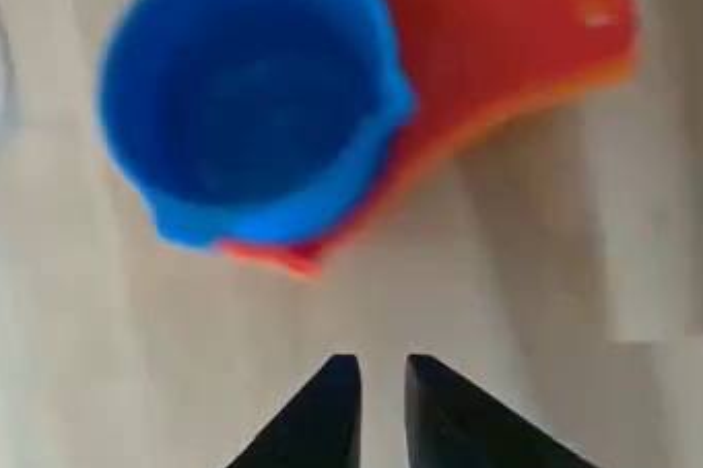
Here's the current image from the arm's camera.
Prompt: In terms of the image's left and right, which way does the blue cup at pixel x=258, y=112 go to reach the red cup at pixel x=528, y=23?
Response: Right

Prompt: Up or down: where is the blue cup at pixel x=258, y=112 in the image relative to the red cup at pixel x=528, y=23?
Response: Down

